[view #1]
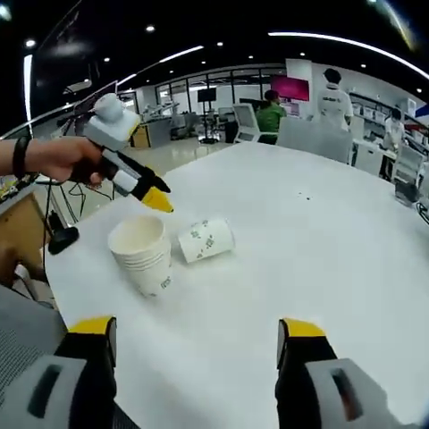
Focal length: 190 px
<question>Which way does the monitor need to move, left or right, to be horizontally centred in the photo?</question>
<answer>left</answer>
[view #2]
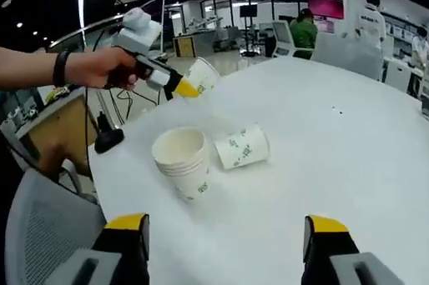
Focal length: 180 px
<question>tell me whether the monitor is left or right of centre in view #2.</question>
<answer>right</answer>
